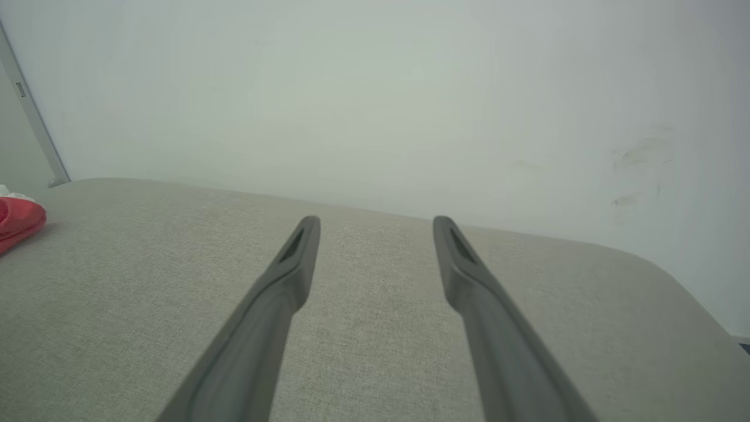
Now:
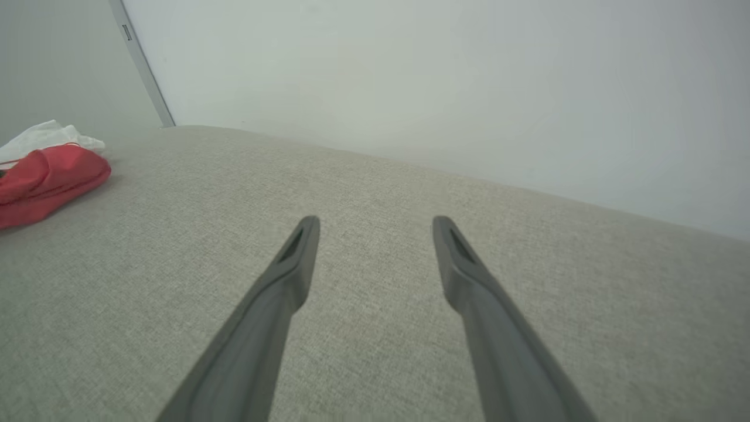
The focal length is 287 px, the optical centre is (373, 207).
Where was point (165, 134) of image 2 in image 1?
[79, 187]
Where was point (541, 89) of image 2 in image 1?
[376, 148]
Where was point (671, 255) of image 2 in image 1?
[427, 235]
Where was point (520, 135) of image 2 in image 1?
[370, 176]
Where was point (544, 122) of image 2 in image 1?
[382, 167]
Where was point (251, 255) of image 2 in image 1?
[186, 261]
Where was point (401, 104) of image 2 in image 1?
[289, 156]
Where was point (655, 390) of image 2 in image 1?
[394, 287]
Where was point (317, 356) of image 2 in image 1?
[235, 299]
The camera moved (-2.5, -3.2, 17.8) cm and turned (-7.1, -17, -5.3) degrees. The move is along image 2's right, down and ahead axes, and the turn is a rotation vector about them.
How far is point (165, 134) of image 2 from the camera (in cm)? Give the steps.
Same point in image 1: (79, 187)
Lens distortion: too large to triangulate
Depth ≈ 47.2 cm
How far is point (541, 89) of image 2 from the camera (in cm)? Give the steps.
Same point in image 1: (376, 148)
Lens distortion: small
Without the rotation = (376, 148) rotated by (7.1, 17, 5.3) degrees = (474, 110)
Parallax in x = 474 − 541 = -67 px
Pixels from centre = 474 − 373 = 101 px
Depth = (focal length × move right − pixels from centre × move ahead) ÷ parallax = (287 × (-2.5) − 101 × 17.8) ÷ (-67) = (-717.5 − 1797.8) ÷ (-67) = -2515.3 ÷ (-67) = 37.5 cm
